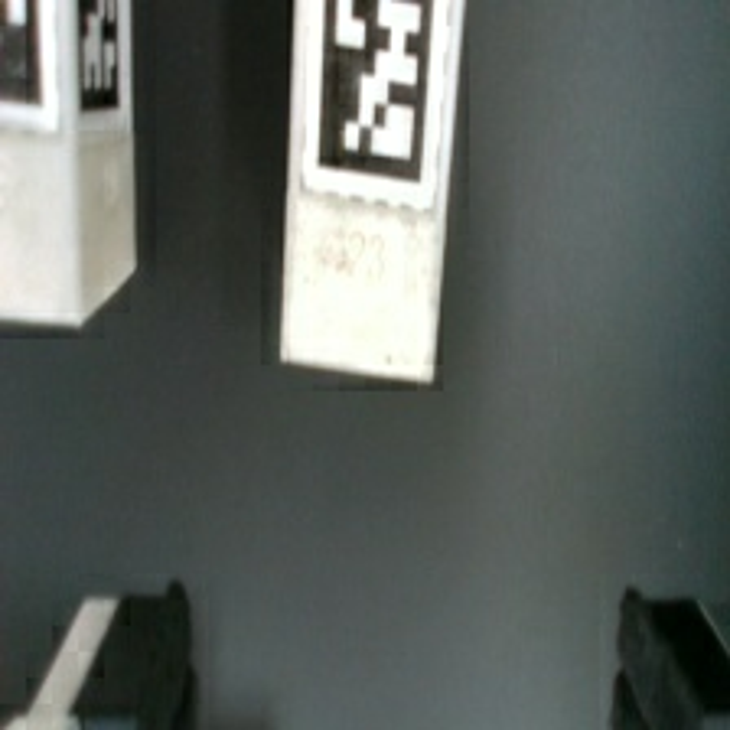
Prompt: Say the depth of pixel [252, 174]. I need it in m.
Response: 0.125 meters

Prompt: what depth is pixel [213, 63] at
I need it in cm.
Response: 12.0 centimeters

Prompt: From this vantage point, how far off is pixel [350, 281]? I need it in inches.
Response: 3.9 inches

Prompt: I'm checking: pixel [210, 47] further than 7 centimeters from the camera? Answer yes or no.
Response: Yes

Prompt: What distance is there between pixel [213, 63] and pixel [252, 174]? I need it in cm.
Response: 1.6 centimeters

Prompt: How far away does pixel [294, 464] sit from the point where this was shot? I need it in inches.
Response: 5.4 inches

